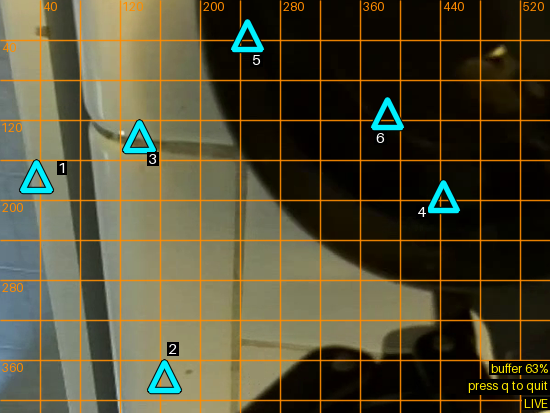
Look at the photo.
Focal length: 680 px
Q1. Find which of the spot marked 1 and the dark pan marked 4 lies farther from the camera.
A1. The spot marked 1 is more distant.

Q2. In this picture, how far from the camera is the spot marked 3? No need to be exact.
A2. Close to 177mm.

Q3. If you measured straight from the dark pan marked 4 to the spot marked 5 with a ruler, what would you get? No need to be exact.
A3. ~53mm

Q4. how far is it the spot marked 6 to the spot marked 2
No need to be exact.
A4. roughly 123mm

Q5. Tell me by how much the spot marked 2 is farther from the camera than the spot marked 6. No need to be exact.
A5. By about 76mm.

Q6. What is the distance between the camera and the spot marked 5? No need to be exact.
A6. About 133mm.

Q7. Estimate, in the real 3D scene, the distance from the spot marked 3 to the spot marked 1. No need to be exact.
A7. I'd say 95mm.

